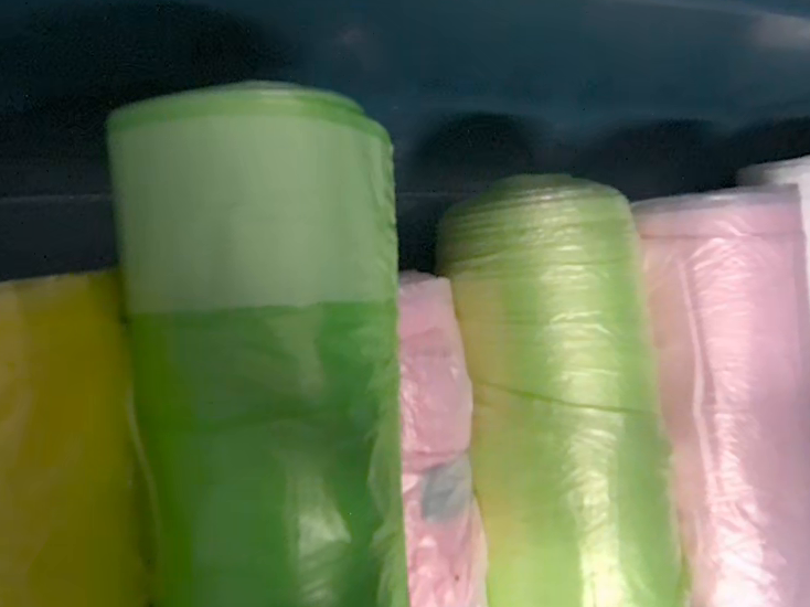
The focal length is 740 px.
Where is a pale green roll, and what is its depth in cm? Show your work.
Pixel: (539, 248)
Endpoints: (488, 549), (676, 526)
Apparent size = √((676 − 488)² + (549 − 526)²) = 189 px
True size ≈ 4.1 cm
Depth = focal length × true size ÷ apparent size = 740 × 4.1 ÷ 189 = 16.1 cm
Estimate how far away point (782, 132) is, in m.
0.223
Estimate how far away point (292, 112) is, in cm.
10.6
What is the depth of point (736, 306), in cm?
17.4
